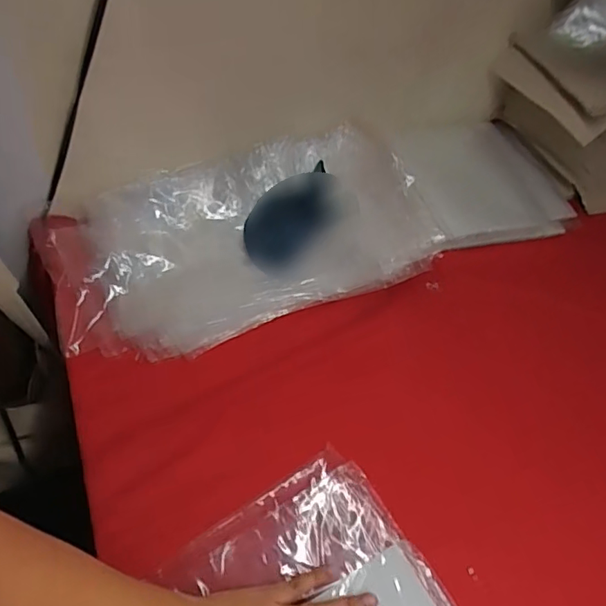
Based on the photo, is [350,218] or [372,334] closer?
[372,334]

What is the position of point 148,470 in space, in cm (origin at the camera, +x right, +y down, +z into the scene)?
(-16.2, 17.5, 55.8)

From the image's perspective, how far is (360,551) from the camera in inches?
20.20

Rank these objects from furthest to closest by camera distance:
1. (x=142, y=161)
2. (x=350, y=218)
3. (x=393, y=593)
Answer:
(x=142, y=161), (x=350, y=218), (x=393, y=593)

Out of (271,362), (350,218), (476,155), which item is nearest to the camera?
(271,362)

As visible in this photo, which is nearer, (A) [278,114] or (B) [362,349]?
(B) [362,349]

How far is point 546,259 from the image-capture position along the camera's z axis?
2.521 feet

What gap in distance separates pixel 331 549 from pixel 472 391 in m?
0.25

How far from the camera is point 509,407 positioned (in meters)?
0.63

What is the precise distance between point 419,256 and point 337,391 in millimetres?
216

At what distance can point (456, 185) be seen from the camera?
100.5 centimetres

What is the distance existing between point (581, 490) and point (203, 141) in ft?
2.43

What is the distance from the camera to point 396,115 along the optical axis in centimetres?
94.5

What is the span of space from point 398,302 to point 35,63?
0.52 meters

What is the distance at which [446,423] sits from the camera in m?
0.61

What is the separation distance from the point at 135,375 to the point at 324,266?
270 millimetres

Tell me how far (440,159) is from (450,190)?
0.200 feet

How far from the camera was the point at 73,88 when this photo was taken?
2.200 ft

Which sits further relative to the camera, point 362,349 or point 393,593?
point 362,349

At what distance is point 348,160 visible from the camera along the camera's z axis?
807 millimetres

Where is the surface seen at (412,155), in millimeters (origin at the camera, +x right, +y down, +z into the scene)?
(202, -271, 984)

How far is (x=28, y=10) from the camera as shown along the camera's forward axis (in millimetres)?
512

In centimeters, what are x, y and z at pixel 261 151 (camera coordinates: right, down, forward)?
(-6.1, -22.2, 78.2)
